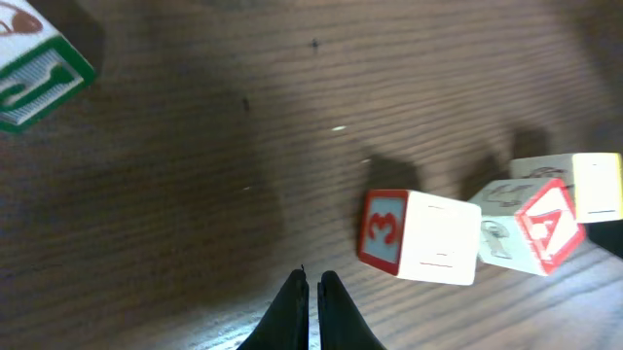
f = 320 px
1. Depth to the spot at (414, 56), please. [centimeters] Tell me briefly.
The depth of the spot at (414, 56) is 14.6 cm.
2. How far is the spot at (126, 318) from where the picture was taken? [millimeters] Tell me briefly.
Measured from the camera, the spot at (126, 318) is 102 mm away.
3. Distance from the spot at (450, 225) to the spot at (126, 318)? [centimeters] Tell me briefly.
The estimated distance from the spot at (450, 225) to the spot at (126, 318) is 11.3 cm.
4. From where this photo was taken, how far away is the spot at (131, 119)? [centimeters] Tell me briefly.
Seen from the camera, the spot at (131, 119) lies at a depth of 10.6 cm.
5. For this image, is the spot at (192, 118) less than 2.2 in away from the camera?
Nope.
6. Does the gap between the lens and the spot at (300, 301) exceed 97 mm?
Nope.
